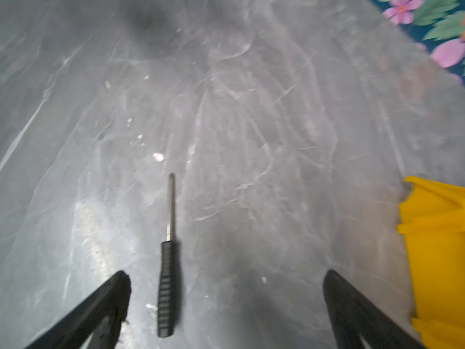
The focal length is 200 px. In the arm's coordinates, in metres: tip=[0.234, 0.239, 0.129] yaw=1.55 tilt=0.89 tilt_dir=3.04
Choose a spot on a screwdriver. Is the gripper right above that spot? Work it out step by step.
Screwdriver: at (166, 295)
Where the gripper would land: (205, 270)
Gap right in the picture ~ -0.037 m
Gap up in the picture ~ -0.019 m
Picture right, in the arm's axes = (cos(yaw), sin(yaw)) = (cos(1.55), sin(1.55)) = (0.021, 1.000)
Picture up, in the arm's axes = (-sin(yaw), cos(yaw)) = (-1.000, 0.021)
Move = gap right * picture right + gap up * picture up = -0.037 * (0.021, 1.000) + (-0.019) * (-1.000, 0.021) = (0.018, -0.037) m
Target = tip + move = (0.234, 0.239) + (0.018, -0.037) = (0.252, 0.202) m
Distance to move = sqrt(0.018**2 + (-0.037)**2) = 0.041 m
Lined up (within 0.02 m)? 0.041 >= 0.02, so no
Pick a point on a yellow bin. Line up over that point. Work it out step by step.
Yellow bin: at (445, 227)
Where the gripper would land: (205, 270)
Gap right in the picture ~ 0.227 m
Gap up in the picture ~ 0.035 m
Picture right, in the arm's axes = (cos(yaw), sin(yaw)) = (cos(1.55), sin(1.55)) = (0.021, 1.000)
Picture up, in the arm's axes = (-sin(yaw), cos(yaw)) = (-1.000, 0.021)
Move = gap right * picture right + gap up * picture up = 0.227 * (0.021, 1.000) + 0.035 * (-1.000, 0.021) = (-0.030, 0.228) m
Target = tip + move = (0.234, 0.239) + (-0.030, 0.228) = (0.204, 0.467) m
Distance to move = sqrt((-0.030)**2 + 0.228**2) = 0.230 m
Lined up already (within 0.02 m)? 0.230 >= 0.02, so no
